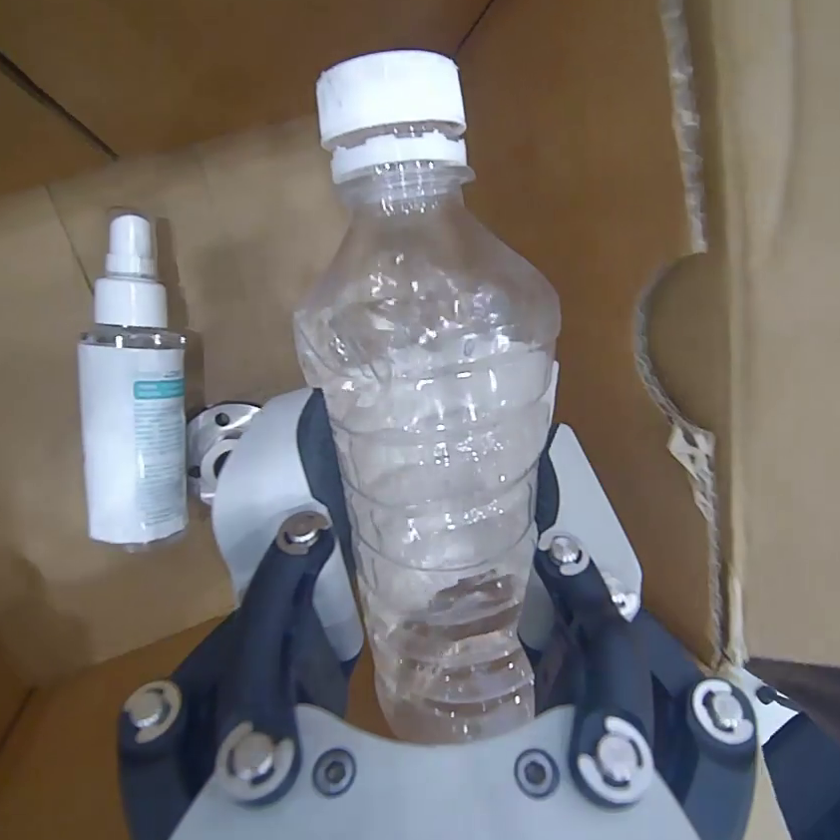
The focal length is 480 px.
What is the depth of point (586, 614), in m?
0.081
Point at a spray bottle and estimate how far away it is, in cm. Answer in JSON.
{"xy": [133, 404], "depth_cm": 18.8}
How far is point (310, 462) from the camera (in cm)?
10.7
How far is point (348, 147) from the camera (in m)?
0.100
